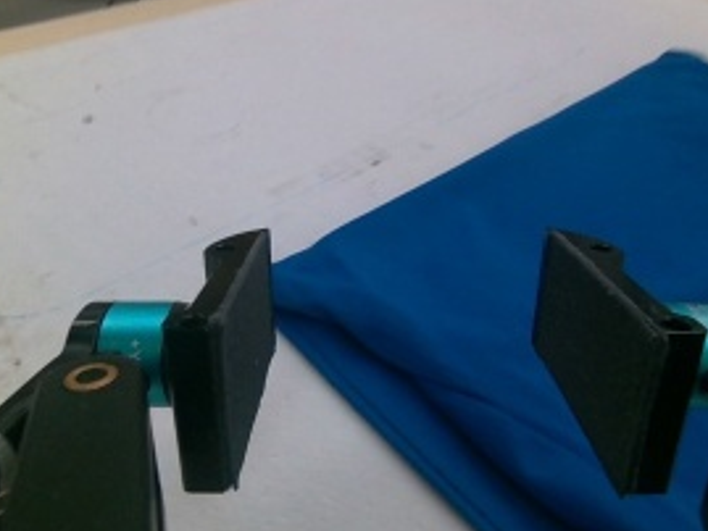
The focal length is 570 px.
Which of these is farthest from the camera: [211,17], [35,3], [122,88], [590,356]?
[35,3]

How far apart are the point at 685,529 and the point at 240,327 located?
0.501ft

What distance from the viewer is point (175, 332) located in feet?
0.248

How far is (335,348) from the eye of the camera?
0.659 feet

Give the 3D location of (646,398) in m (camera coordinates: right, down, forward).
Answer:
(0.039, 0.018, 0.075)

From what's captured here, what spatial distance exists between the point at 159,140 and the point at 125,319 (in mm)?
223

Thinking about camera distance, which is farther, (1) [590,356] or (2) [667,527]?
(2) [667,527]

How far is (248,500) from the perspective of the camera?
6.45 inches

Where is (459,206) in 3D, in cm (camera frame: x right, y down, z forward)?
(4.8, -2.7, 26.0)

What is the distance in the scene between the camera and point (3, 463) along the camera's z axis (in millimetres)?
67

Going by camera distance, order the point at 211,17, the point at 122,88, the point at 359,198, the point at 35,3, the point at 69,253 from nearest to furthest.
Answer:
the point at 69,253 → the point at 359,198 → the point at 122,88 → the point at 211,17 → the point at 35,3

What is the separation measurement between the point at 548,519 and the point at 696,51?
0.403 meters

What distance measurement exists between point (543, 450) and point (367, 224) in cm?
11.6

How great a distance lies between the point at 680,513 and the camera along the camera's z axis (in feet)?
0.551

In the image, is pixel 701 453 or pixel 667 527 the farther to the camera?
pixel 701 453

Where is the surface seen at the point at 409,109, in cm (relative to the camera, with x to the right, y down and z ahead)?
(3.2, -9.0, 32.8)

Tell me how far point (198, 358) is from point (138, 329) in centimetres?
1.3

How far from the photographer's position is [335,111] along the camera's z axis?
1.049 feet

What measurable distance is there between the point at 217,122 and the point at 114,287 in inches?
4.82

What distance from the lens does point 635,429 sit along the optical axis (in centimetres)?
7.7

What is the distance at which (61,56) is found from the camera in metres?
0.340

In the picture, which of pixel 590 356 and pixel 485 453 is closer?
pixel 590 356

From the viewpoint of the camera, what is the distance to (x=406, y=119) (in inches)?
12.59
